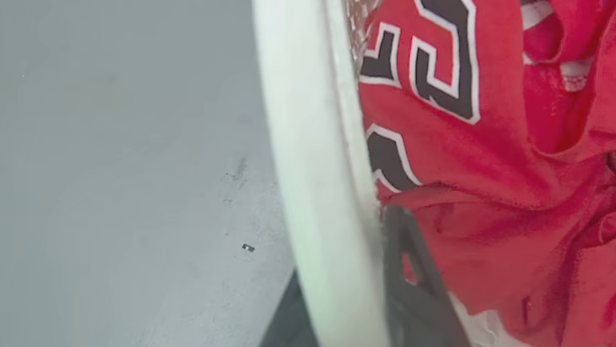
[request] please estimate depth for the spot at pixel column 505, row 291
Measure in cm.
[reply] 21.9 cm
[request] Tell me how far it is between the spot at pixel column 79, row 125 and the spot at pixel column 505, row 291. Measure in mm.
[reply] 388 mm
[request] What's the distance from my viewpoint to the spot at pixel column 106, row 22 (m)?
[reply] 0.465 m
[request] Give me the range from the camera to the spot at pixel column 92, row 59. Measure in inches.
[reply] 18.2 in
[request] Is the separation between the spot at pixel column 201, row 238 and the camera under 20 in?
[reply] yes
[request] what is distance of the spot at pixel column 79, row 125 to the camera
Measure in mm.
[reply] 459 mm
